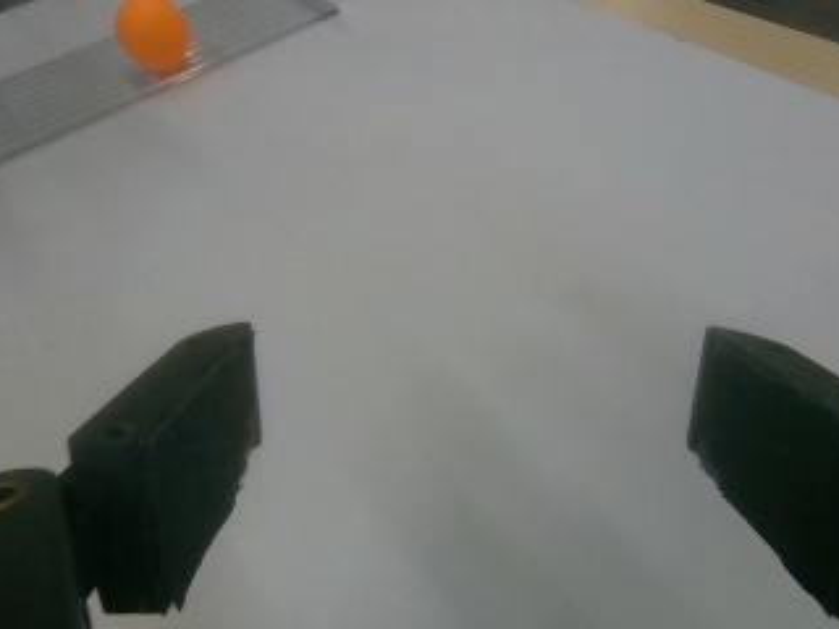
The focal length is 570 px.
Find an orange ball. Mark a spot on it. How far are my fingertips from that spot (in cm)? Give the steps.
Where the fingertips would meet: at (466, 347), depth: about 11.2 cm
Orange ball: at (153, 32), depth: about 32.5 cm
Ahead = object depth - fingertip depth = 32.5 - 11.2 = 21.3 cm
Right of the fingertips: about -16.3 cm
Down from the fingertips: about -16.8 cm
Straight-line distance = sqrt(ahead^2 + right^2 + down^2) = sqrt(21.3^2 + (-16.3)^2 + (-16.8)^2) = 31.6 cm
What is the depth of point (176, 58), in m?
0.339
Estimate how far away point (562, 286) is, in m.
0.227
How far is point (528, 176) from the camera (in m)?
0.268
